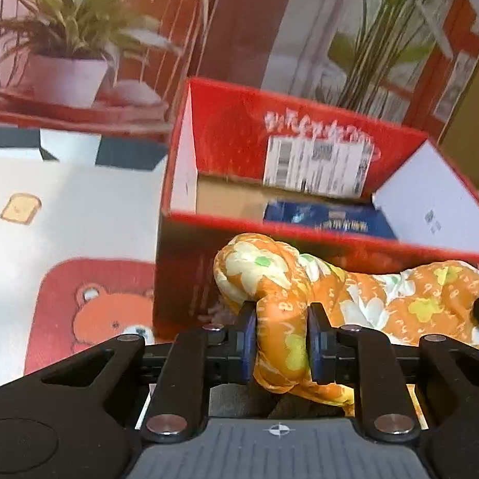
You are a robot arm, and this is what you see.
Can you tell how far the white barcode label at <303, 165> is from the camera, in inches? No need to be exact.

18 inches.

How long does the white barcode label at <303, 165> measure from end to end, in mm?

129 millimetres.

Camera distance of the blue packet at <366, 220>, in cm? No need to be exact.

40 centimetres.

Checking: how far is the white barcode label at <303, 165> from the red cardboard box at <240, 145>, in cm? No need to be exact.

8 centimetres.

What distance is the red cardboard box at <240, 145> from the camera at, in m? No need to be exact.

0.43 metres.

